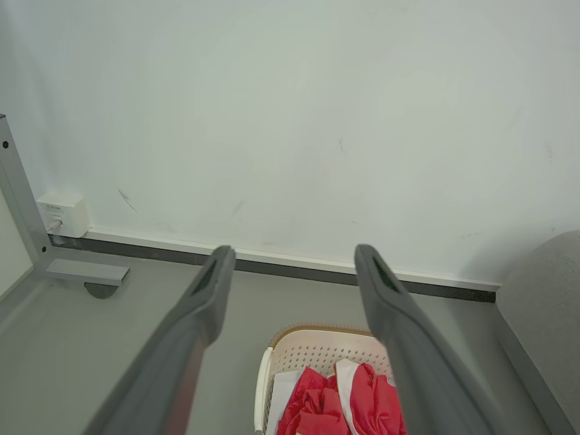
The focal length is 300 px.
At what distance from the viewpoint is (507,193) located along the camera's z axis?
64.4 centimetres

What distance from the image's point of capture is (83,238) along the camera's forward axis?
2.384ft

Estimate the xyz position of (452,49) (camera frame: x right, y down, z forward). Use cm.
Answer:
(28.1, -29.0, 51.2)

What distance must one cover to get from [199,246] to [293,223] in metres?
0.246

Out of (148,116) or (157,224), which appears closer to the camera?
(148,116)

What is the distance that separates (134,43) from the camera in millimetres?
520

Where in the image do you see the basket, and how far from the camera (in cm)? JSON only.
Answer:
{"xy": [318, 351], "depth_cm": 50.2}

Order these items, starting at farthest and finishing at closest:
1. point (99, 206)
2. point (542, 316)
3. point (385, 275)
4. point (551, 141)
1. point (99, 206)
2. point (551, 141)
3. point (542, 316)
4. point (385, 275)

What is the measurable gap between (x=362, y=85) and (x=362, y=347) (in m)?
0.467

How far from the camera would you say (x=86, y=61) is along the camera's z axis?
53.6cm

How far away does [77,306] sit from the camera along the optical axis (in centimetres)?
61.1

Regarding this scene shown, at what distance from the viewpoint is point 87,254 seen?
2.407ft

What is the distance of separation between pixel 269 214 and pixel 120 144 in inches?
13.75

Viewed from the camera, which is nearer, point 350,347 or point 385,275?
point 385,275

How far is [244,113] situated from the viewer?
0.578 metres

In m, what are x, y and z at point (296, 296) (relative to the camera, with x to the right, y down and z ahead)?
(0.018, 0.200, 0.730)

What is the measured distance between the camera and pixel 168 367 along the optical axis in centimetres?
6.1

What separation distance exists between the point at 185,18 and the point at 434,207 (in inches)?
24.32
